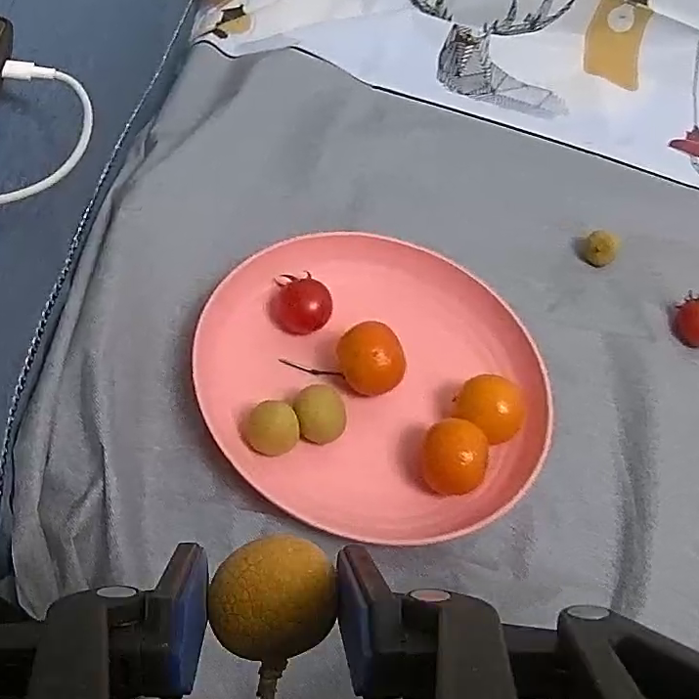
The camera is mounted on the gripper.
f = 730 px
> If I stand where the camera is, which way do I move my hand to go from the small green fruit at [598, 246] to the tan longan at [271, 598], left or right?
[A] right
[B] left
B
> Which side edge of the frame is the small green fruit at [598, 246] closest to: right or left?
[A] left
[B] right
B
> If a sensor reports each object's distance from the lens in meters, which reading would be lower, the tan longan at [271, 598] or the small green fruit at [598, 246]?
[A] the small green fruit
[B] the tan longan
B
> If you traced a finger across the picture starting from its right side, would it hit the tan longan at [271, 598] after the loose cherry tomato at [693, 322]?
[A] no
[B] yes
B
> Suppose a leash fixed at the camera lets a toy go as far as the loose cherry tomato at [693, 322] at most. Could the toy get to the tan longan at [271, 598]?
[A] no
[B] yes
B
